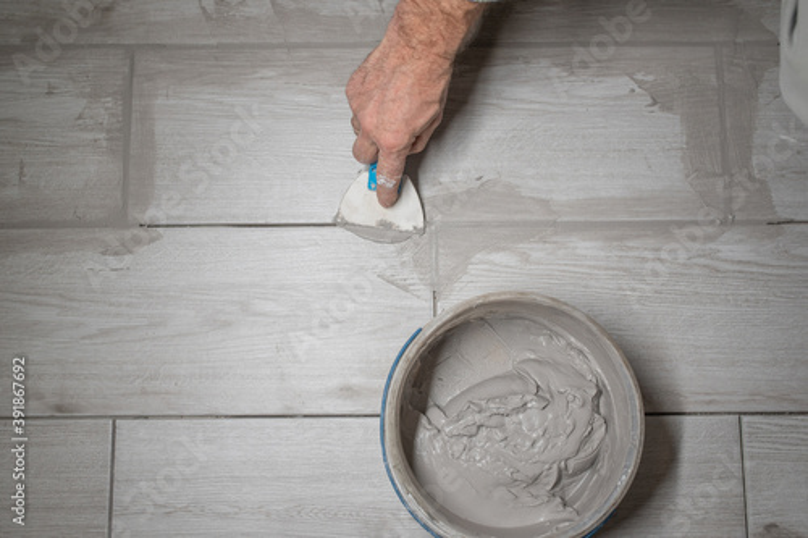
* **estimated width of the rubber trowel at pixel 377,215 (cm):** 8.1
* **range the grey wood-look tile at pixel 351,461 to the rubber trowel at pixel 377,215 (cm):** 23.9
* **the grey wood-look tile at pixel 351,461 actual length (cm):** 59.8
